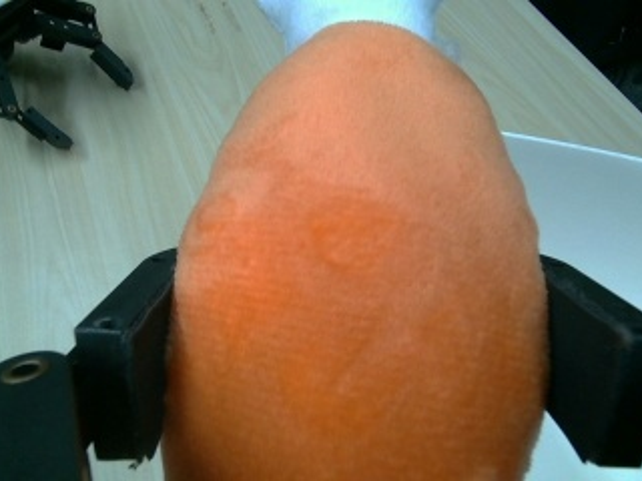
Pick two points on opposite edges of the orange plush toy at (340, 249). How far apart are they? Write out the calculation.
Actual span ~ 6.1 cm
Edge pixels: (179, 249), (536, 249)
Span in pixels = 536 - 179 = 357 px
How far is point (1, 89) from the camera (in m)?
0.338
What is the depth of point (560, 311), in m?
0.076
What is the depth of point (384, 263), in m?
0.062
